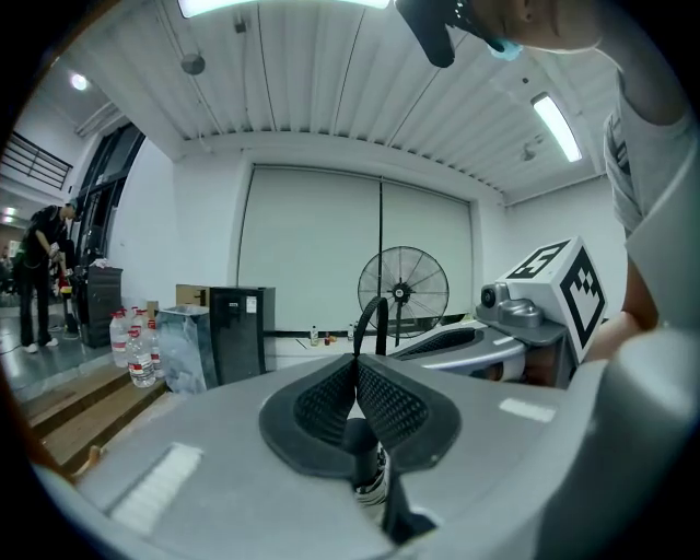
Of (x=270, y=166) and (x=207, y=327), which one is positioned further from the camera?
(x=270, y=166)

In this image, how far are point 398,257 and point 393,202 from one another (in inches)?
44.84

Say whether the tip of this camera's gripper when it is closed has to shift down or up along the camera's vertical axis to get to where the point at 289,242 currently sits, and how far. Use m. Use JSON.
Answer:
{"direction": "up", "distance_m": 0.445}

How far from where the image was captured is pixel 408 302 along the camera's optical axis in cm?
136.7

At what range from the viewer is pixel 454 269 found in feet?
7.58

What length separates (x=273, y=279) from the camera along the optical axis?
1758 mm

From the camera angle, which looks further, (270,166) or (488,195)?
(488,195)

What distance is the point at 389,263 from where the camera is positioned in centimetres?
138.1

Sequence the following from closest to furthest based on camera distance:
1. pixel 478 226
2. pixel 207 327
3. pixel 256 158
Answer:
1. pixel 207 327
2. pixel 256 158
3. pixel 478 226

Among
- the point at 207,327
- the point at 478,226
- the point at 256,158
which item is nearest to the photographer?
the point at 207,327

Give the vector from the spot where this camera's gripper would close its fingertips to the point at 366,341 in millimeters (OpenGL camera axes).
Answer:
(136, -716, -1740)

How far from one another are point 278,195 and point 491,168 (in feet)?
10.13

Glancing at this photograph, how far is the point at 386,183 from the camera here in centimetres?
209.1

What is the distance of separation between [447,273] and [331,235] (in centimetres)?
176.2

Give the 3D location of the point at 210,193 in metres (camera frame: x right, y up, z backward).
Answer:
(-1.634, 0.946, -1.398)

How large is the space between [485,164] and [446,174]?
0.63 metres

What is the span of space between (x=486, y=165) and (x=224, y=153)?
3.55 meters

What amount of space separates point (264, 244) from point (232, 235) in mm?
363

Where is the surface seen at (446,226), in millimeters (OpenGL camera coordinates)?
(1420, 762, -2299)

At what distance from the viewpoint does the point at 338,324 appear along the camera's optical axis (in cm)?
191.1

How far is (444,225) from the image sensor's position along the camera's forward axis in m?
2.29

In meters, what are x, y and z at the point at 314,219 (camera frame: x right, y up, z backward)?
(-0.477, 0.678, -1.871)

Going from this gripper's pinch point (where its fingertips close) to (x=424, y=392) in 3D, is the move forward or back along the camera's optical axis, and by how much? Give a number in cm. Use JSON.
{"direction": "back", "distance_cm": 5.0}

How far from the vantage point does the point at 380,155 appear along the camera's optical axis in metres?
1.79

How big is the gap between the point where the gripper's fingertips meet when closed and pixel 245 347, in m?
1.16

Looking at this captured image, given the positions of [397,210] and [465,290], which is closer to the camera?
[397,210]

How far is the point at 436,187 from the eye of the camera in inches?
85.26
